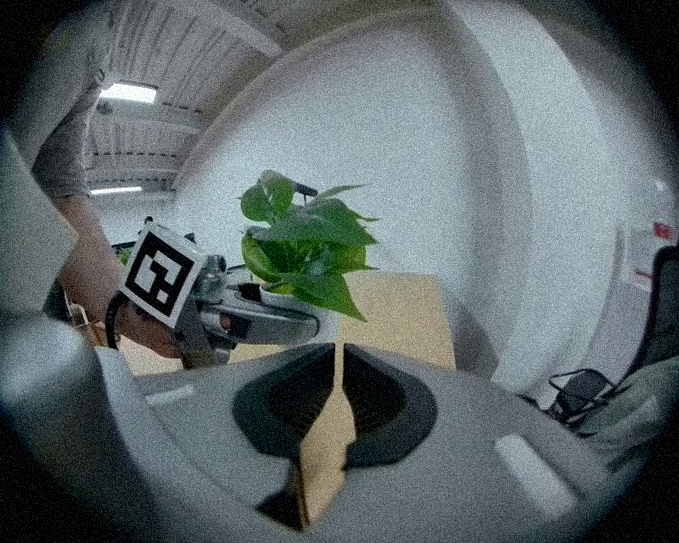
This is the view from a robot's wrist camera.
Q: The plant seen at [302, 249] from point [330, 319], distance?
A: Approx. 7.1 centimeters
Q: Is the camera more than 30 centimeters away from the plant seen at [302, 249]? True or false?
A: False
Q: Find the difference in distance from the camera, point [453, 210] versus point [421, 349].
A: Approx. 35.7 centimeters
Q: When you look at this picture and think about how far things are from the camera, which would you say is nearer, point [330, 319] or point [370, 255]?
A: Point [330, 319]
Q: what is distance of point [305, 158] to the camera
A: Approx. 91.0 centimeters
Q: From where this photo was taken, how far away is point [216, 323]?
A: Approx. 11.7 centimeters
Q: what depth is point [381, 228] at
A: Approx. 79.5 centimeters
